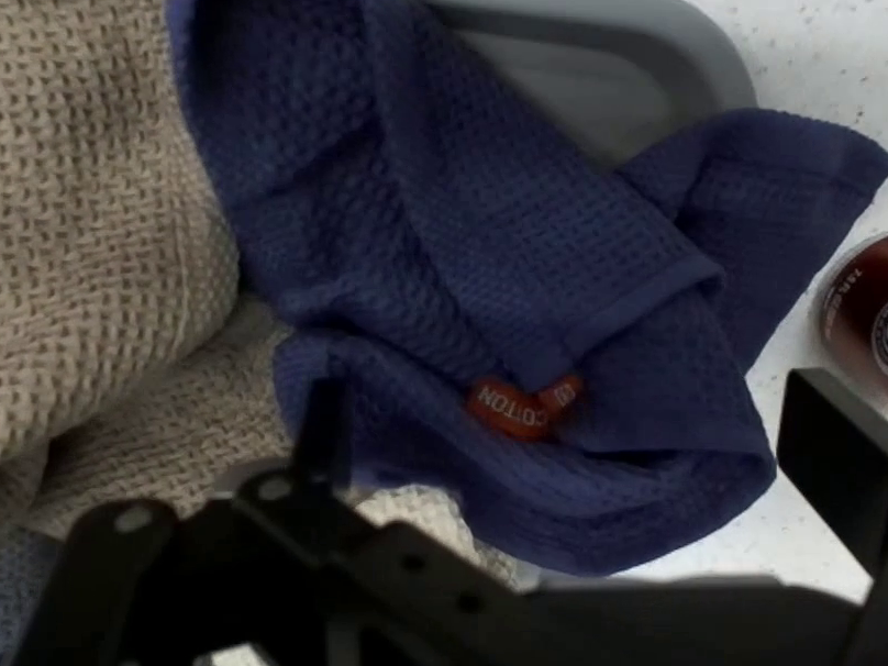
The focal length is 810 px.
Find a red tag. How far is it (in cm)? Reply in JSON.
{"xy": [515, 409], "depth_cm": 22.4}
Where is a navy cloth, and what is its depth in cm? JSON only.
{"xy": [463, 247], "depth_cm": 21.5}
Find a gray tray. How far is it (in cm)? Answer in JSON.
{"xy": [589, 82], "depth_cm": 24.2}
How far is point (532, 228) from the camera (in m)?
0.221
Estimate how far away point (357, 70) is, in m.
0.200
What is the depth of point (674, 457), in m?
0.229
